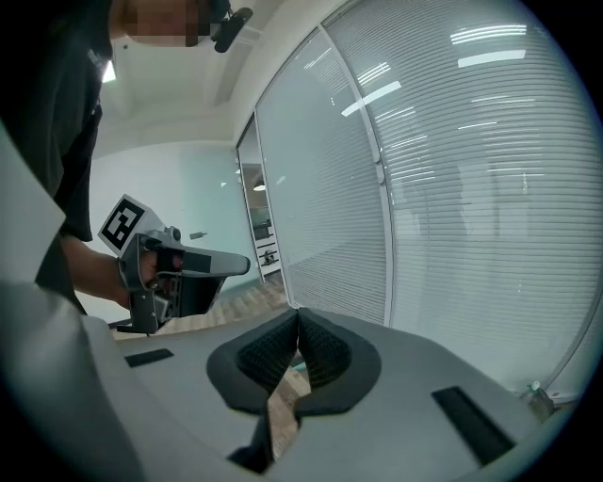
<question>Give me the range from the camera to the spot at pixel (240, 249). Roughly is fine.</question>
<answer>about 2.22 metres</answer>
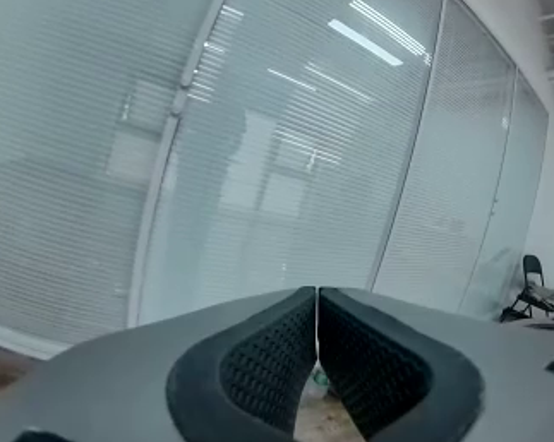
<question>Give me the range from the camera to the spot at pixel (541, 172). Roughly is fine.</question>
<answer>about 2.01 metres</answer>
